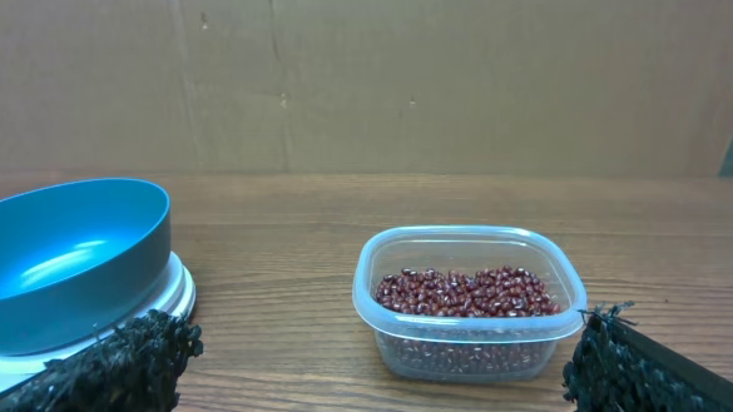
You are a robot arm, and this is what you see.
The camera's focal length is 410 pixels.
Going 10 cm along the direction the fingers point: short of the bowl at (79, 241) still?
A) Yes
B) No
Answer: A
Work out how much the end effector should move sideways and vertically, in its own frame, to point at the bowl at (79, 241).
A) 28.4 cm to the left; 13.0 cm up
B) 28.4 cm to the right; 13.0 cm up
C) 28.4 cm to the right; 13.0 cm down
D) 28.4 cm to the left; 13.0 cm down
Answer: D
